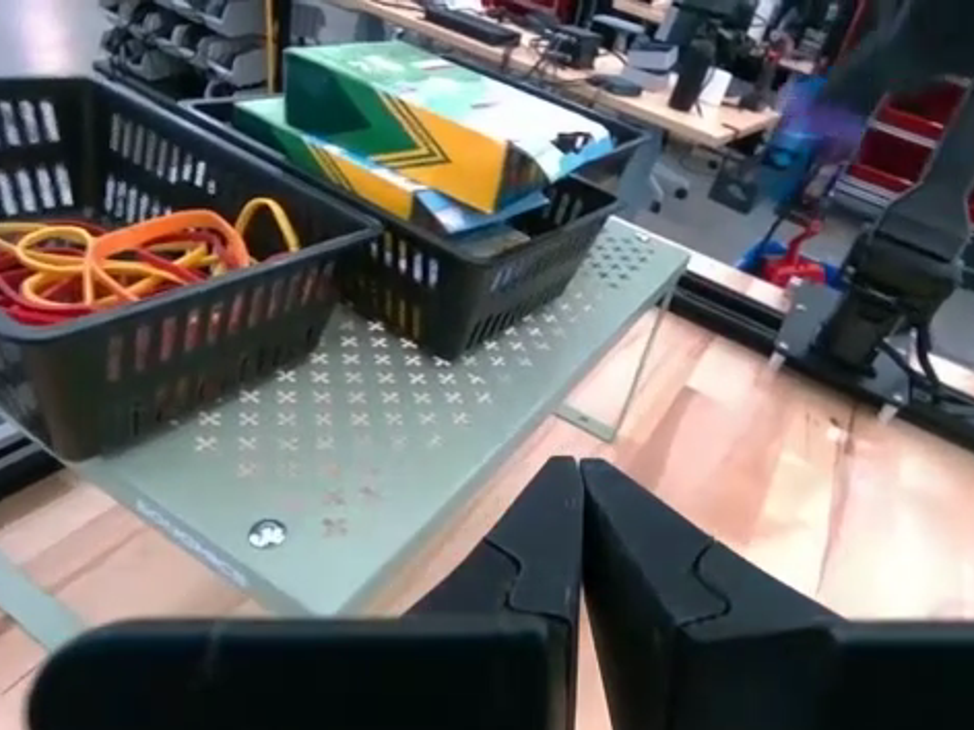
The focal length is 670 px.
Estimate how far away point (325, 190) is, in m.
0.228
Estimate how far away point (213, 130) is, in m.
0.249
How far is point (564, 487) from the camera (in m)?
0.092
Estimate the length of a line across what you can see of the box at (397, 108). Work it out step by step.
Real size ≈ 11.2 cm
Edges: (285, 63), (563, 175)
Size in the image = √((563 - 285)² + (175 - 63)²) = 300 px
